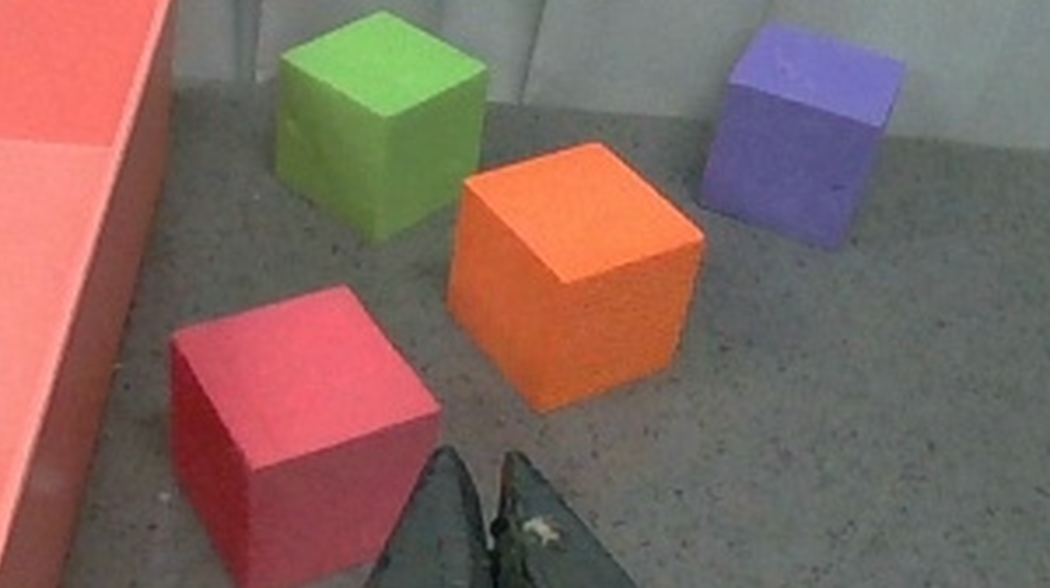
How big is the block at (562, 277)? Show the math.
Real span ≈ 9.7 cm
Endpoints: (454, 310), (706, 234)
Apparent span = √((706 - 454)² + (310 - 234)²) = 263 px
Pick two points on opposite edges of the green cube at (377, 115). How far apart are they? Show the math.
Real span ≈ 8.2 cm
Endpoints: (320, 201), (431, 35)
Apparent span = √((431 - 320)² + (201 - 35)²) = 200 px
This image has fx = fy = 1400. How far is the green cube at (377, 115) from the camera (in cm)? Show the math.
Distance = focal length × real span / apparent span = 1400 × 8.2 / 200 = 57.4 cm
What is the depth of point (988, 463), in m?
0.482
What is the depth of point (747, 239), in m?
0.584
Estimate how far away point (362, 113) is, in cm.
54.1
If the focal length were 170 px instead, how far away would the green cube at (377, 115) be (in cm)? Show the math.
Distance = focal length × real span / apparent span = 170 × 8.2 / 200 = 7.0 cm
